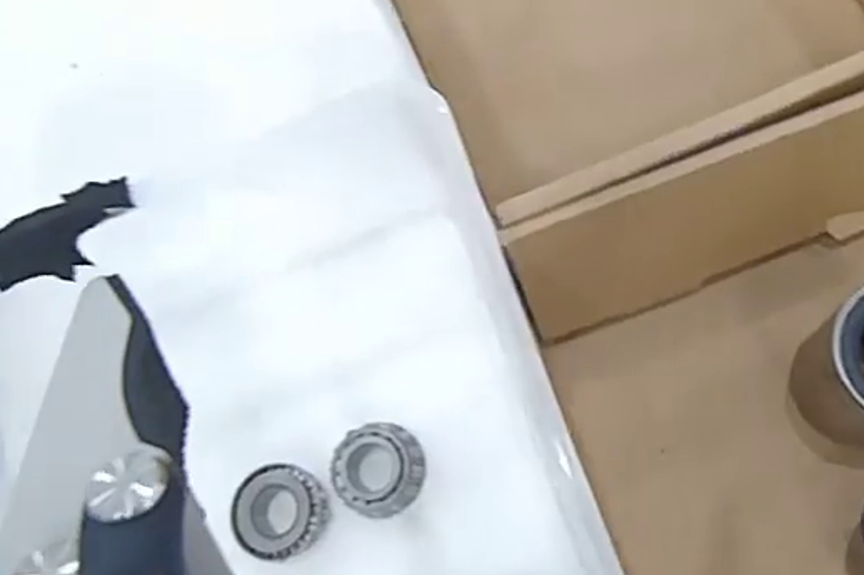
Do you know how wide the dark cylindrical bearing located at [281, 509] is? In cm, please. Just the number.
3.9
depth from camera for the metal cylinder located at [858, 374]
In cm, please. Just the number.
25.5
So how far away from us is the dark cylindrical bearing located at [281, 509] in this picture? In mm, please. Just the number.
333
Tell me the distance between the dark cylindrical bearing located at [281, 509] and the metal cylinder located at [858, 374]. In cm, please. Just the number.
23.7
